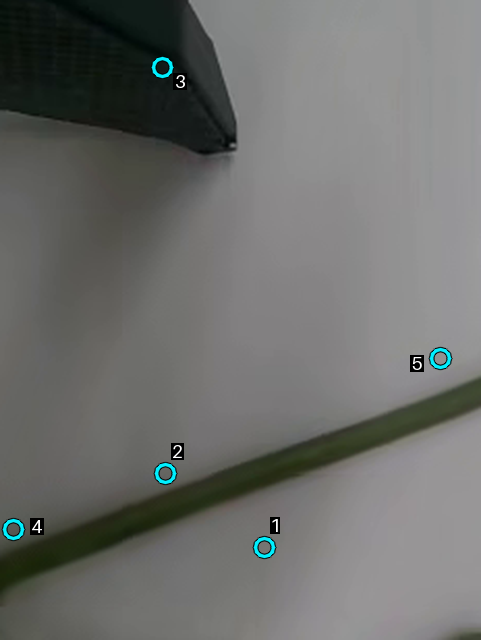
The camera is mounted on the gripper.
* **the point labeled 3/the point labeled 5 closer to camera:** the point labeled 3
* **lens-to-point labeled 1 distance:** 4.1 in
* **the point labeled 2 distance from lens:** 4.1 in
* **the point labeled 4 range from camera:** 3.9 in
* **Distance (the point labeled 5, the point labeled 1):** 1.3 in
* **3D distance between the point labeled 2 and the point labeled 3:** 2.0 in
